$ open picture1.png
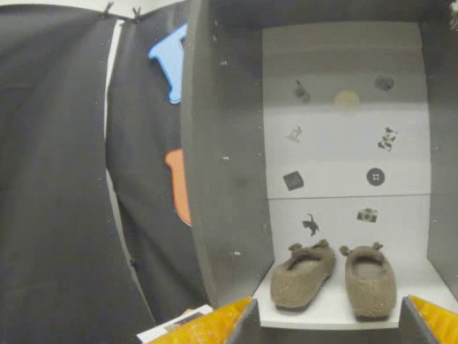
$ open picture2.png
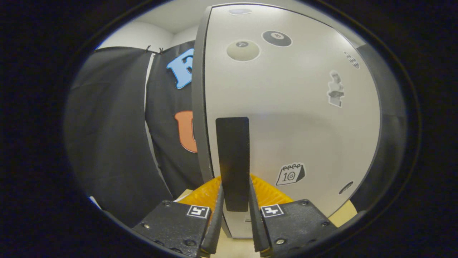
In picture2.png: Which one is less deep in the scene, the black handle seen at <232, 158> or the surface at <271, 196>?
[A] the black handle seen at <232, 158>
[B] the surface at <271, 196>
B
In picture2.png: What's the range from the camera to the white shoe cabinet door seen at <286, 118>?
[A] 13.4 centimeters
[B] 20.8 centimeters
A
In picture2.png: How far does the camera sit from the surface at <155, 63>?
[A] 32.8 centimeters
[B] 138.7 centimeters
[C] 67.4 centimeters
C
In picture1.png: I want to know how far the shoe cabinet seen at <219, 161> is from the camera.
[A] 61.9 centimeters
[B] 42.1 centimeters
B
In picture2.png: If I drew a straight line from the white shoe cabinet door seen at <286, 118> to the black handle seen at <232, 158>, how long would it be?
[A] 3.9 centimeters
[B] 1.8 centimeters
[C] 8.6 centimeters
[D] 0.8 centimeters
C
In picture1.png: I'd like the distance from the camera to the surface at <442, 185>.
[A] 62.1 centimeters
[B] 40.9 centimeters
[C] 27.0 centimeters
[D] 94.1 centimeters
B
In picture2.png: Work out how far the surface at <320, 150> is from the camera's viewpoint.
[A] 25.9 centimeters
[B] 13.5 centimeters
B
